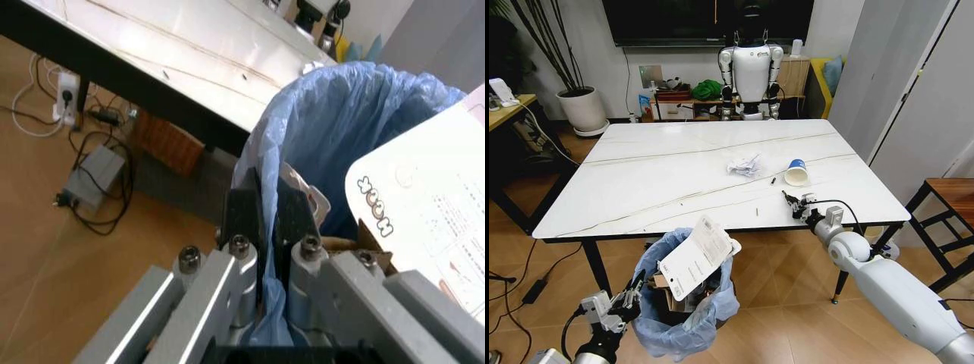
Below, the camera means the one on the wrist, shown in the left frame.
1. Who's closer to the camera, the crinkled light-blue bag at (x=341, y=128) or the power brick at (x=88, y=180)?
The crinkled light-blue bag is closer.
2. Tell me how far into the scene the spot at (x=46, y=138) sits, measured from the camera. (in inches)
Close to 41.6 in.
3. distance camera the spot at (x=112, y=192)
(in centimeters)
The camera is 107.8 cm from the spot at (x=112, y=192).
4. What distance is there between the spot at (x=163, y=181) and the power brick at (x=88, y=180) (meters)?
Around 0.308 m.
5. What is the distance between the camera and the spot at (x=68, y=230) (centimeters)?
I'd say 90.5 cm.
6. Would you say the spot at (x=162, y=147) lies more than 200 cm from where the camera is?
no
